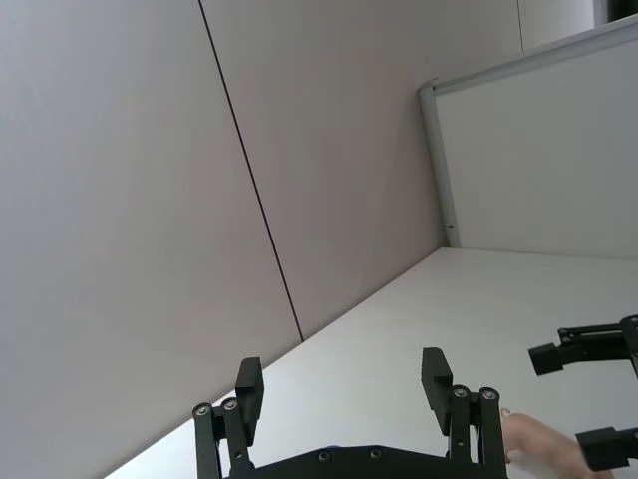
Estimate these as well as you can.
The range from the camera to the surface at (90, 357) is forty-five centimetres.
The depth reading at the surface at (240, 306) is fifty-seven centimetres.
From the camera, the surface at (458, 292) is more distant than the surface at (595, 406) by twenty-seven centimetres.
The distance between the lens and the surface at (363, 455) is thirteen centimetres.
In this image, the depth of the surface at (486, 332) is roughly fifty-three centimetres.
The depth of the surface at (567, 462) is twenty-nine centimetres.
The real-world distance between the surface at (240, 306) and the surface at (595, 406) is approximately forty-three centimetres.
